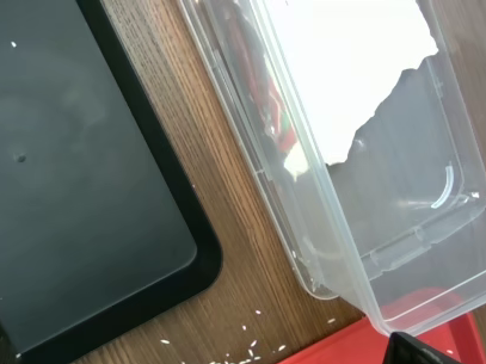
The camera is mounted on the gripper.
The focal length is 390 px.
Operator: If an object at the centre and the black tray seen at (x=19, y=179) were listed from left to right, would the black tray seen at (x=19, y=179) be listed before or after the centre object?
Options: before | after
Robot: before
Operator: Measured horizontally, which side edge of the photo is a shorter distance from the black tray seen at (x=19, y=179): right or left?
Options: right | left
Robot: left
